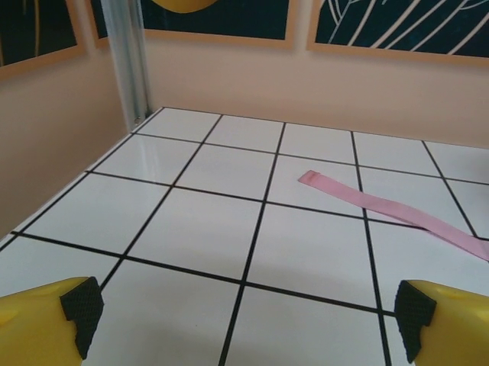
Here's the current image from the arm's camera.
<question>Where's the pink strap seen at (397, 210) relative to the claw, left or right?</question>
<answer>right</answer>
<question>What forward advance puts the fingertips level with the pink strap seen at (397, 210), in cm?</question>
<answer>19.1</answer>
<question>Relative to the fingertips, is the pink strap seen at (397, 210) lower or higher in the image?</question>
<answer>higher</answer>
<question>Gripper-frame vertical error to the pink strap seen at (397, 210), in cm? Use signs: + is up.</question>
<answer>-8.4</answer>
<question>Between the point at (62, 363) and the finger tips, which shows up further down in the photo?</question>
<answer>the point at (62, 363)</answer>
